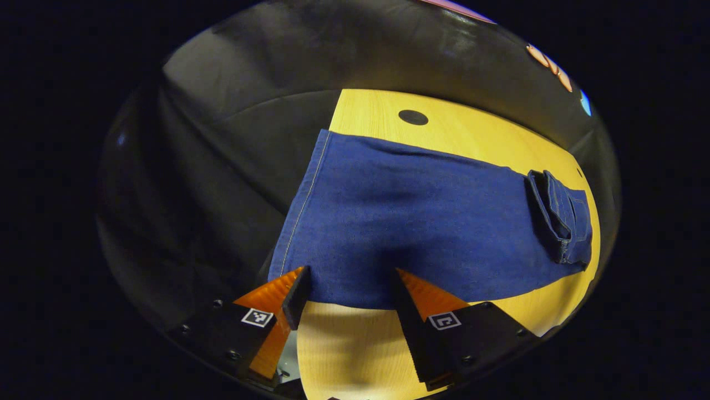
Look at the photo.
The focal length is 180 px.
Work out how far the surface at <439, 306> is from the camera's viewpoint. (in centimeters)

7.0 centimeters

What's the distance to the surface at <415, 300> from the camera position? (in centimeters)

8.1 centimeters

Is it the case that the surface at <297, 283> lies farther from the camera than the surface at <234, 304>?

yes

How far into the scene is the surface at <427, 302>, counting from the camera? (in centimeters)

7.6 centimeters

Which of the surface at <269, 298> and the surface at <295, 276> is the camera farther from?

the surface at <295, 276>

